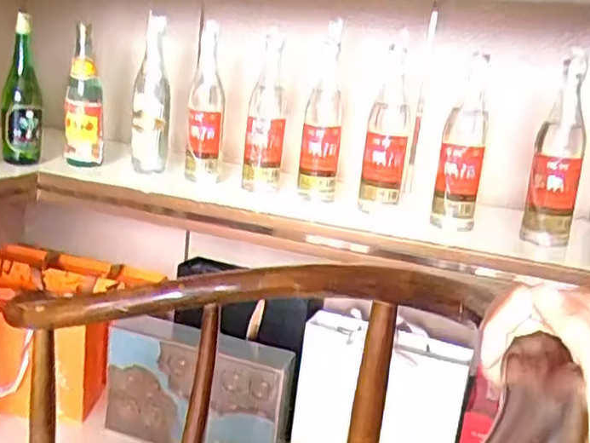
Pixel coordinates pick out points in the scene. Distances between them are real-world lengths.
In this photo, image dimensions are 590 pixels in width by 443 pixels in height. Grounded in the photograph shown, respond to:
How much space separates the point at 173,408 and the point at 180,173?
449 mm

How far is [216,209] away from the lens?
3.438ft

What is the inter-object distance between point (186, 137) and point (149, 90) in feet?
0.342

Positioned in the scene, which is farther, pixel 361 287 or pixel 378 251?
pixel 378 251

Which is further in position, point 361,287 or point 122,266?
point 122,266

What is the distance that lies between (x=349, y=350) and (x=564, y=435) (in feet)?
2.883

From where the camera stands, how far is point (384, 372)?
0.638 m

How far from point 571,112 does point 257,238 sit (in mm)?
499

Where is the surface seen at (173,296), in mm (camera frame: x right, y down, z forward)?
(-134, 83, 717)

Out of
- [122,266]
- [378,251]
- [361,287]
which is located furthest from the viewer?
[122,266]

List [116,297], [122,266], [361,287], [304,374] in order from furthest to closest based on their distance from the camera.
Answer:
1. [122,266]
2. [304,374]
3. [116,297]
4. [361,287]

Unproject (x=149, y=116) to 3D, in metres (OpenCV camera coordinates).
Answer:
(-0.260, -0.188, 1.161)

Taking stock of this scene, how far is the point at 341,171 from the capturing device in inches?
51.46

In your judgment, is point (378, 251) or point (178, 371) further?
point (178, 371)

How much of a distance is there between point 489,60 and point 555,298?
77.3 centimetres

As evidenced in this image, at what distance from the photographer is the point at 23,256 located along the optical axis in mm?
1494

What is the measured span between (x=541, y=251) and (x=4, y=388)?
1023 millimetres

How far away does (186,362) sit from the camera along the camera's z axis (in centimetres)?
122.5

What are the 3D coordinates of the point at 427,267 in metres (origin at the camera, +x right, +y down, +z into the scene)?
(0.193, 0.068, 0.966)

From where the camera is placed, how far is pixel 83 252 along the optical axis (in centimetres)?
155.7

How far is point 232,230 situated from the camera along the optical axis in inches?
41.45

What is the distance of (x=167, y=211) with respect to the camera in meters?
1.094

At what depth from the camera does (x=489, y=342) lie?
37.0 cm
